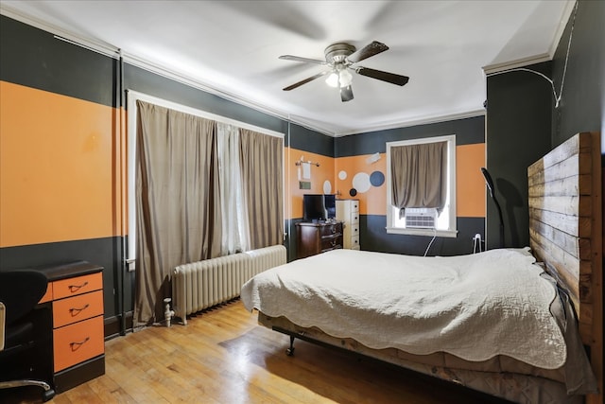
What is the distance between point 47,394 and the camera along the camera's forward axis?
5.90 ft

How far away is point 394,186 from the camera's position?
5.24 m

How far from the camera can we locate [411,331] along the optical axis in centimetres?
173

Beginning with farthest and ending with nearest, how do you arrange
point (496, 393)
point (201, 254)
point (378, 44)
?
1. point (201, 254)
2. point (378, 44)
3. point (496, 393)

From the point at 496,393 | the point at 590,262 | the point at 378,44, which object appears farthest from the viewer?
the point at 378,44

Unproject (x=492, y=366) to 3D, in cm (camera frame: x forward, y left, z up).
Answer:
(152, -104, -90)

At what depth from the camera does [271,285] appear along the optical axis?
2.33 m

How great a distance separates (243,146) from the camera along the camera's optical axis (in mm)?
3834

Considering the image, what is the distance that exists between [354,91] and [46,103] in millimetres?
3148

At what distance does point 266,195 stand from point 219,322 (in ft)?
6.14

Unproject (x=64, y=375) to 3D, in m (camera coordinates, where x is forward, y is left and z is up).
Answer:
(1.90, 1.63, -1.18)

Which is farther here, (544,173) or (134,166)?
(134,166)

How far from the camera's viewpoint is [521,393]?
146 cm

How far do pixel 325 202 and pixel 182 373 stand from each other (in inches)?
139

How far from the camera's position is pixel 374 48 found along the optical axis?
2000mm

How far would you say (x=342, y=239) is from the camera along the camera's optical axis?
208 inches

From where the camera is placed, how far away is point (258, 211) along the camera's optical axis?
4047 millimetres

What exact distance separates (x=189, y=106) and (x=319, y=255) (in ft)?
7.53

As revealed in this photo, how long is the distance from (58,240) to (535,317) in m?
3.34

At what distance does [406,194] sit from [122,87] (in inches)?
177

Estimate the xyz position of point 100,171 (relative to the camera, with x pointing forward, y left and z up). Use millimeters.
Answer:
(2537, 1845, 277)

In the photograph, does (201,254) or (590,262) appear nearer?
(590,262)

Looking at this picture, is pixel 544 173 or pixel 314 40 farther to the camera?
pixel 314 40
